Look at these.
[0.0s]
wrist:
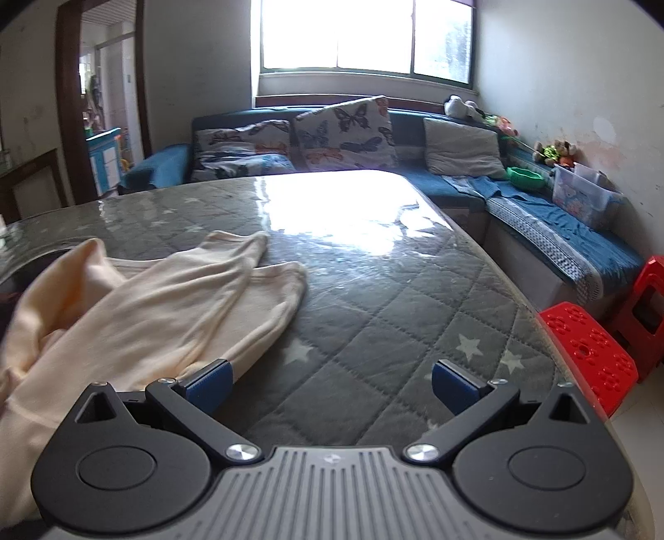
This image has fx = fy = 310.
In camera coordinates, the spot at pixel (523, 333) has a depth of 22.0 cm.
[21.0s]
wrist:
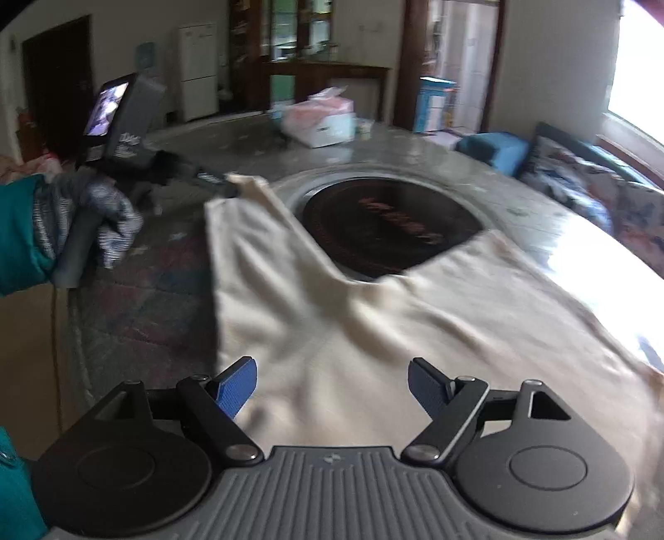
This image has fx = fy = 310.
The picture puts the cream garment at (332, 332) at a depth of 20.0 cm.
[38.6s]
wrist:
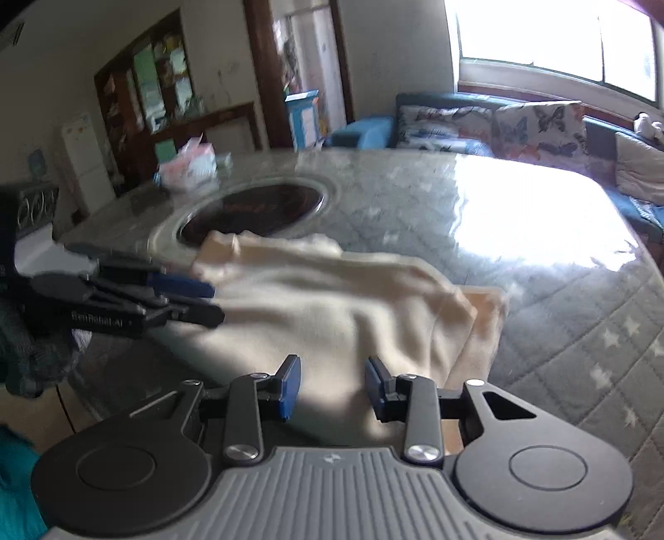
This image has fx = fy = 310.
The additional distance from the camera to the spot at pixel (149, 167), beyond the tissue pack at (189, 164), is 270.9 cm.
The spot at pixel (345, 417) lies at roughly 14.1 cm from the camera.
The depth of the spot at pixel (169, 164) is 61.1 cm.
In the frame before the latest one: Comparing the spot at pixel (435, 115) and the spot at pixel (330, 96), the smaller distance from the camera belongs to the spot at pixel (330, 96).
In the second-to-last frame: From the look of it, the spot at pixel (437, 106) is 287.2 cm from the camera.
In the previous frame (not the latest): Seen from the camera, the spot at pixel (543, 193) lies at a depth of 123.5 cm.
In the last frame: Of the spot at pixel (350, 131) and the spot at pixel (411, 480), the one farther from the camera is the spot at pixel (350, 131).
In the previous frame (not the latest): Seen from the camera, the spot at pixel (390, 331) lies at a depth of 20.4 cm.
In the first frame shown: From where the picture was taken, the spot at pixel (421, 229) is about 36.7 cm away.
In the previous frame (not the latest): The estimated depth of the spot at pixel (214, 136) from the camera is 56.3 cm.
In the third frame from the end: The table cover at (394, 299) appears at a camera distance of 25.5 cm.
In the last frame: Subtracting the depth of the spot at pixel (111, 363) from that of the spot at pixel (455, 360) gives -4.6 cm.
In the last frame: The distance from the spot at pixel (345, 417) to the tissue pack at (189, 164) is 64.4 cm.
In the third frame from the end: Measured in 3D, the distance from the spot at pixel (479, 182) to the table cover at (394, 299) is 172.3 cm.
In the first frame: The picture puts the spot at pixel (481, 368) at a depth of 19.5 cm.
